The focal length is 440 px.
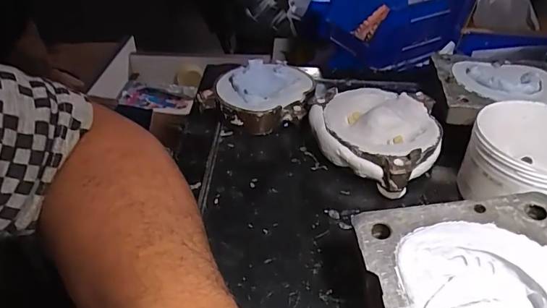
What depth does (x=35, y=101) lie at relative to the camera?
0.852ft

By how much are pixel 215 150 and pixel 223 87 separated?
0.071 meters

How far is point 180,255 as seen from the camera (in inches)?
8.02

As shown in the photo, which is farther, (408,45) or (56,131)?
(408,45)

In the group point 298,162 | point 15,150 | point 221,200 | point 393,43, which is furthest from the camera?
point 393,43

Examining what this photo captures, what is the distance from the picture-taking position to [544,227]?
0.779 feet

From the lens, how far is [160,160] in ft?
0.883

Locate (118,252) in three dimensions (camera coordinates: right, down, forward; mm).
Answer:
(-74, 47, 209)

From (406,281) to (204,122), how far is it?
0.254 metres

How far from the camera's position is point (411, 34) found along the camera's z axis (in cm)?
53.0

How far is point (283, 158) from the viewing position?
0.383m

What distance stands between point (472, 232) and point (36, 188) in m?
0.249

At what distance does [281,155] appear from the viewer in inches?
15.31

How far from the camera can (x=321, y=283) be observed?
27.6 centimetres

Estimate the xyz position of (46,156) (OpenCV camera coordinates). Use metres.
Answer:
(-0.134, 0.001, 0.258)

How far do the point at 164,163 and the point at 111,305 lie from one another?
9.4 cm

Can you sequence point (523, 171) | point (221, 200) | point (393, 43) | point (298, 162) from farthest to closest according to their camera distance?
1. point (393, 43)
2. point (298, 162)
3. point (221, 200)
4. point (523, 171)

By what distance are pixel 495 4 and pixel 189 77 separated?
2.179ft

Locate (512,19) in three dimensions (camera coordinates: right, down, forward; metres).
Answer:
(0.466, -0.261, 0.853)

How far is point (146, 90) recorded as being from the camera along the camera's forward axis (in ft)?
3.365

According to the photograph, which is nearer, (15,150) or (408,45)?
(15,150)

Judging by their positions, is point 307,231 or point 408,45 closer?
point 307,231

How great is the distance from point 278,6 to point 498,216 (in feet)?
3.577
